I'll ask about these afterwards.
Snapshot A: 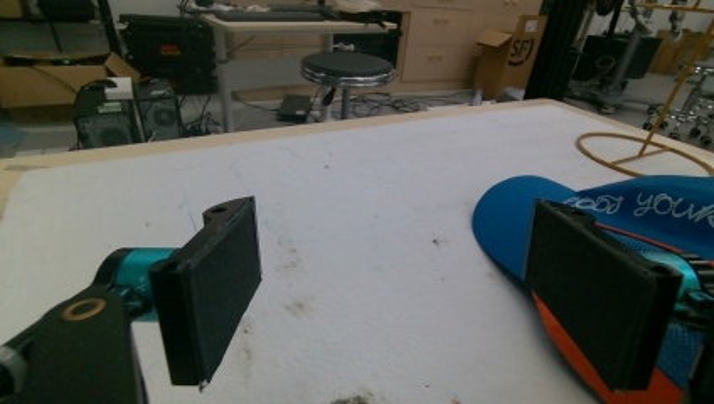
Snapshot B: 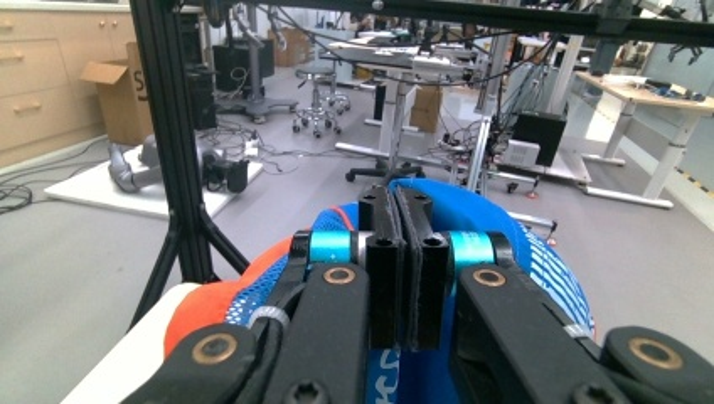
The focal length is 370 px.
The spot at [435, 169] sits 2.530 meters from the camera.
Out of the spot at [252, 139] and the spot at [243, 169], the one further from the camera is the spot at [252, 139].
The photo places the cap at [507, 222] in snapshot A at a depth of 0.294 meters.
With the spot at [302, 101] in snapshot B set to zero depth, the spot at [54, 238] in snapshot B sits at -2.033 meters.
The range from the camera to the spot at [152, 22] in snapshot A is 2.207 meters.
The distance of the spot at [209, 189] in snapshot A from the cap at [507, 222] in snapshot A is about 0.266 meters.
